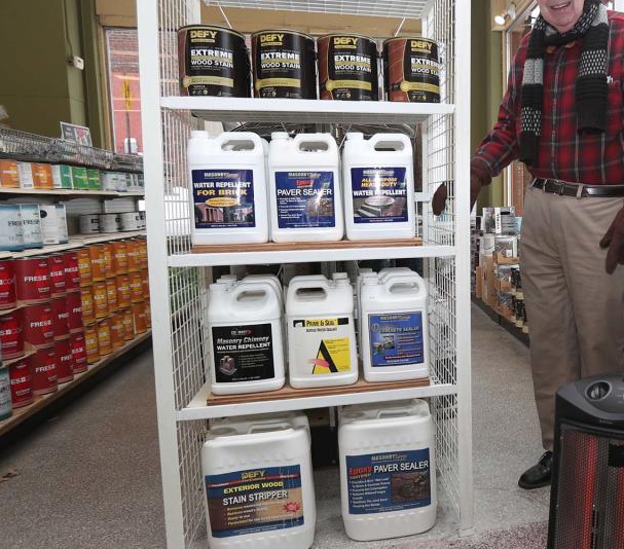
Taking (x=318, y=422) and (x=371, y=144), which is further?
(x=318, y=422)

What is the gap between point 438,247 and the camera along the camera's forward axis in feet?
5.39

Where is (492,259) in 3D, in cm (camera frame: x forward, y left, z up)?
(475, -162, 13)

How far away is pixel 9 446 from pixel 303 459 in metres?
1.75

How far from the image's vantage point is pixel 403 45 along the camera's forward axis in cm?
160

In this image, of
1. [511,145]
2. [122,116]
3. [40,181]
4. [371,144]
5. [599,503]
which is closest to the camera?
[599,503]

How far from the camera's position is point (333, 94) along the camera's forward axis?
5.34 feet

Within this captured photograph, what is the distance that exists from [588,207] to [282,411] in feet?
3.95

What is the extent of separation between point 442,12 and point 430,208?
2.20 ft

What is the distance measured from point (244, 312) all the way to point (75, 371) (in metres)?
2.10

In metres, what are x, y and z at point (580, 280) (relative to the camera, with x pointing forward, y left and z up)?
(1.76, -0.91, -0.02)

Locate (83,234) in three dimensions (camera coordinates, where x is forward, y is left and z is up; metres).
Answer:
(3.88, 1.50, 0.27)

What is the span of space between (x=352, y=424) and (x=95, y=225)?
2.86 metres

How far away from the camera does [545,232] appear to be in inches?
73.2

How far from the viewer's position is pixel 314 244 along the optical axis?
1.63 meters

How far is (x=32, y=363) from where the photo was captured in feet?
9.61

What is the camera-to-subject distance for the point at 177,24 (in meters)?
1.85

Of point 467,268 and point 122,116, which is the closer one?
point 467,268

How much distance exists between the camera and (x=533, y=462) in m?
2.20

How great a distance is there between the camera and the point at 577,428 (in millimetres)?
1228

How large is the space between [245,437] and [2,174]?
1949mm

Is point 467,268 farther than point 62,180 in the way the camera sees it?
No

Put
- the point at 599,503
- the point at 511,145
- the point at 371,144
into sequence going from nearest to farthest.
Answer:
the point at 599,503
the point at 371,144
the point at 511,145
